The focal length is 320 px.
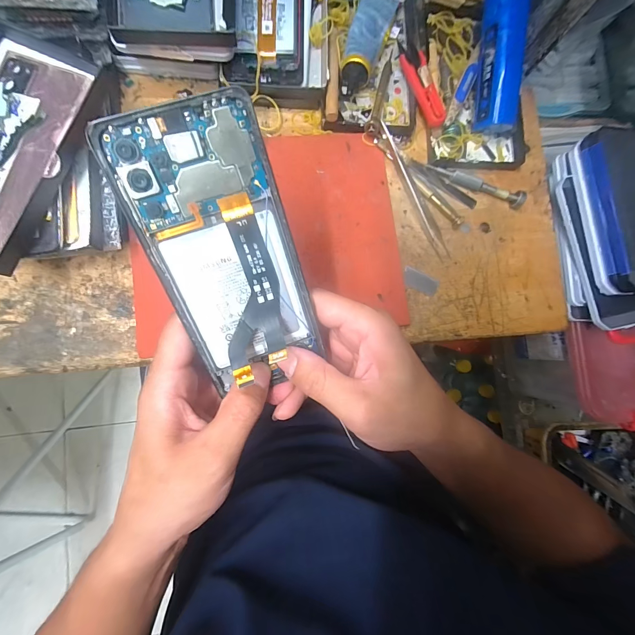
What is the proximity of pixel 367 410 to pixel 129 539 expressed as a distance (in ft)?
0.490

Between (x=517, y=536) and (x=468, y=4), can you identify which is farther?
(x=468, y=4)

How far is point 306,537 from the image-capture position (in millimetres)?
279

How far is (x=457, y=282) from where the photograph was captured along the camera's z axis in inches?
12.99

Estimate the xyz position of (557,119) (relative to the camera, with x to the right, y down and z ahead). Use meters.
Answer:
(0.364, -0.300, 0.478)

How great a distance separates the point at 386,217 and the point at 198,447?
0.876ft

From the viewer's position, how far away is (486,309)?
33.0 cm

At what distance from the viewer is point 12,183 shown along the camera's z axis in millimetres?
243

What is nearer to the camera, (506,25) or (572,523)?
(572,523)

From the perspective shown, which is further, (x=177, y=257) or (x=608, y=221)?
(x=608, y=221)

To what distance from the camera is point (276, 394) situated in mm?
211

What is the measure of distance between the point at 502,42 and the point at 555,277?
23.3 centimetres

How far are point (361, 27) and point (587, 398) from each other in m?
0.468

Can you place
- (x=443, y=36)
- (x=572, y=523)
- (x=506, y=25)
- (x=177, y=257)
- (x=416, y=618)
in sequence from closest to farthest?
(x=177, y=257) < (x=416, y=618) < (x=572, y=523) < (x=506, y=25) < (x=443, y=36)

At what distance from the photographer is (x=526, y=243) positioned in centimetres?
34.1

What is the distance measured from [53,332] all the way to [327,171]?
294mm

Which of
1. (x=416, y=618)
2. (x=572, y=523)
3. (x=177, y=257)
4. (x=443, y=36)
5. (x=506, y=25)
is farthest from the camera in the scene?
(x=443, y=36)

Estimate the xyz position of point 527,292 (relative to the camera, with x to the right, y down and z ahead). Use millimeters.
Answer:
(225, -26, 337)

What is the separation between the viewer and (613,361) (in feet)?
1.240

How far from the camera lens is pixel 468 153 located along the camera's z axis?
1.117ft

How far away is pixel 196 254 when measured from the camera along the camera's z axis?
16.9 centimetres

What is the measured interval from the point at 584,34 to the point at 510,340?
43.9 cm

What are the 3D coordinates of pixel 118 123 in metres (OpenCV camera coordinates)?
(-0.088, -0.086, 0.140)
